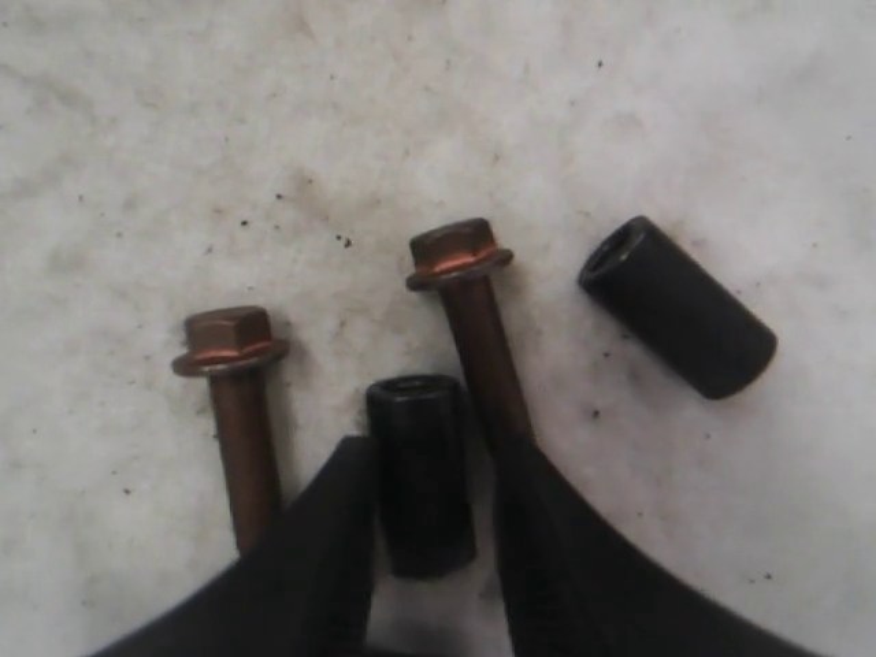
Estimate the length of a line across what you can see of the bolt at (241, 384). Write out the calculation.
Physical span ≈ 3.6 cm
Endpoints: (214, 310), (280, 493)
Span in the image = sqrt((280 - 214)^2 + (493 - 310)^2) = 195 px
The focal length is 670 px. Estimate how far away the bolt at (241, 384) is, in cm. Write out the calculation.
Distance from the camera = focal length * physical span / span in the image = 670 * 3.6 / 195 = 12.4 cm
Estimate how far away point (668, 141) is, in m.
0.132
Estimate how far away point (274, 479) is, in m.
0.123
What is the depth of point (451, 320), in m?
0.124
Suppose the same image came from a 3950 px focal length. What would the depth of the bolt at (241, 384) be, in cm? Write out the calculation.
Distance from the camera = focal length * physical span / span in the image = 3950 * 3.6 / 195 = 72.9 cm
